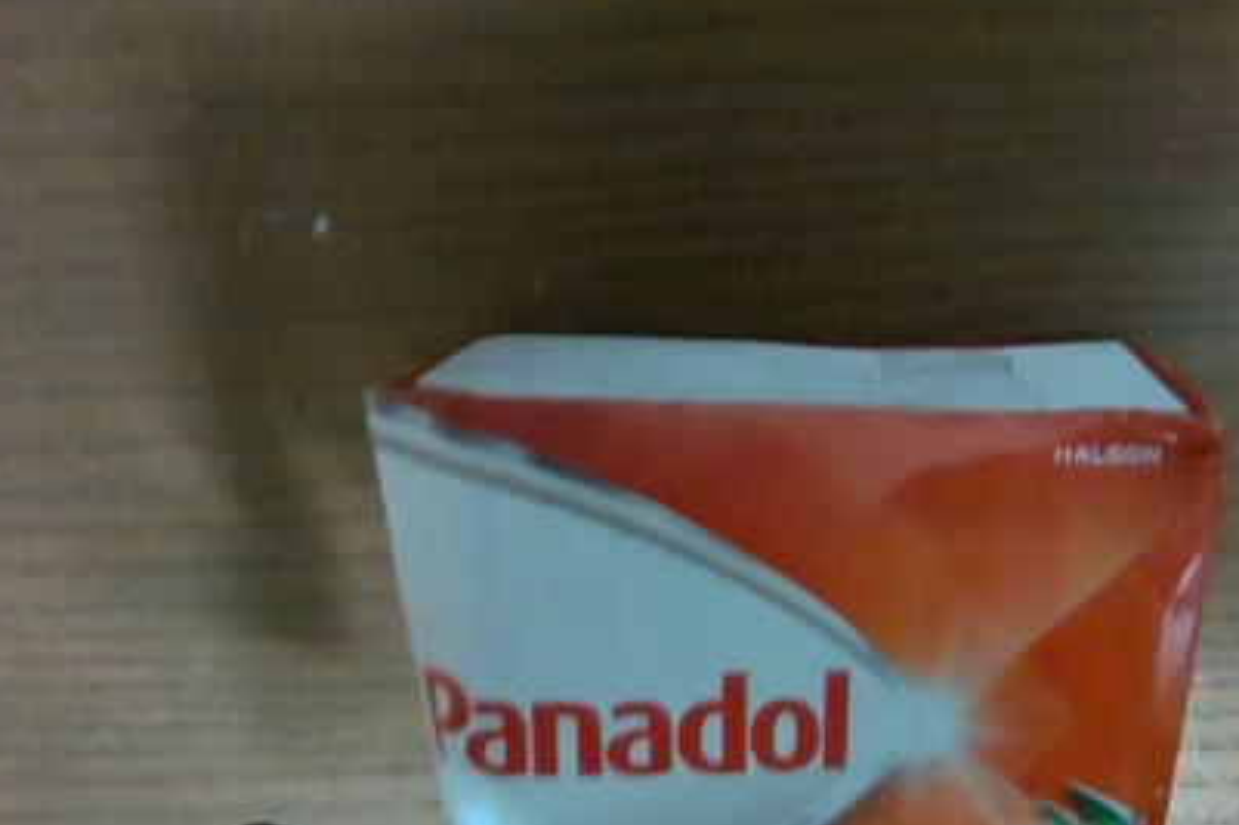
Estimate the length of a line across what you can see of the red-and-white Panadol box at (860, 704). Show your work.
True span: about 6.3 cm
Endpoints: (424, 704), (1181, 704)
Apparent span = 1181 - 424 = 757 px
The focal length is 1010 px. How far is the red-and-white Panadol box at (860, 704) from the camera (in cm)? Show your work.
Depth = focal length * true span / apparent span = 1010 * 6.3 / 757 = 8.4 cm
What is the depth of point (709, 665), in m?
0.08
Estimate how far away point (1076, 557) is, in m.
0.08
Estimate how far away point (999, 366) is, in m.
0.10
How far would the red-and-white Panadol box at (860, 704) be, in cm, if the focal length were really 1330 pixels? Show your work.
Depth = focal length * true span / apparent span = 1330 * 6.3 / 757 = 11.1 cm
